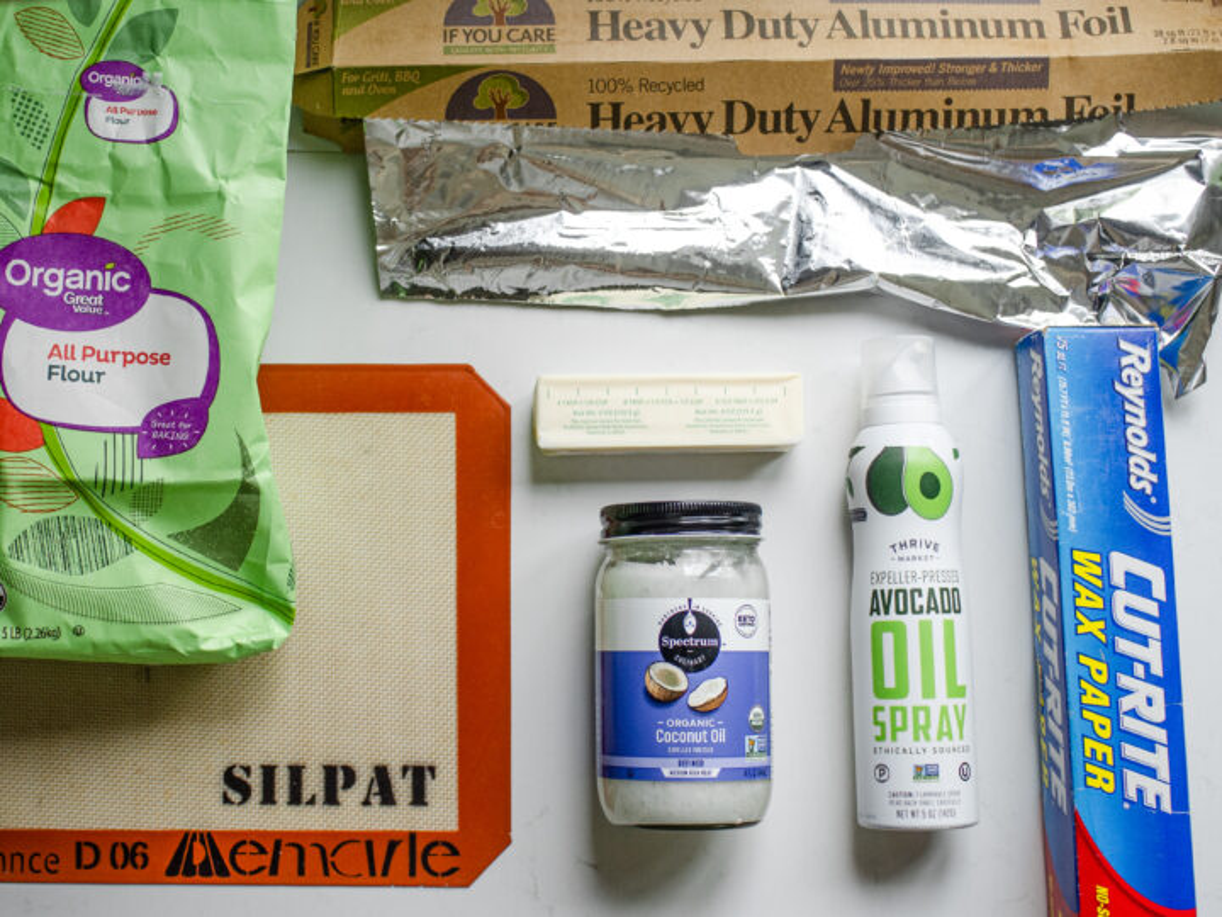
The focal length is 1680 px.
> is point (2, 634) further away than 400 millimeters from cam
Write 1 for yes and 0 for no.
1
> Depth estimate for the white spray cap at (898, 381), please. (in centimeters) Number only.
75.4
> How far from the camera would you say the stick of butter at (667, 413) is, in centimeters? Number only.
76.4
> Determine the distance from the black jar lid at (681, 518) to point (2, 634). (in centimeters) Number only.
28.9
